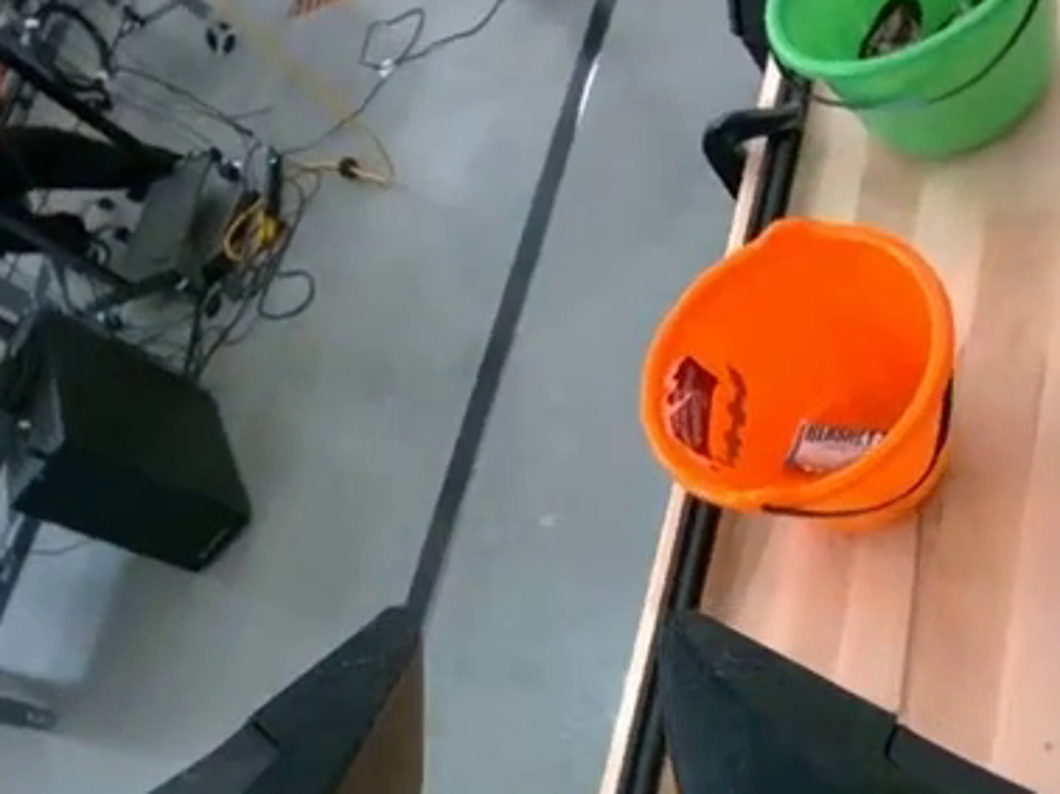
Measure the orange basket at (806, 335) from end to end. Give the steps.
Physical size ≈ 16.7 cm
Edges: (653, 349), (953, 391)
Size in pixels = √((953 - 653)² + (391 - 349)²) = 303 px
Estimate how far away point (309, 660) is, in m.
2.15
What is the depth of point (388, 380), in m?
2.34
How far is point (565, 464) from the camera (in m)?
1.85
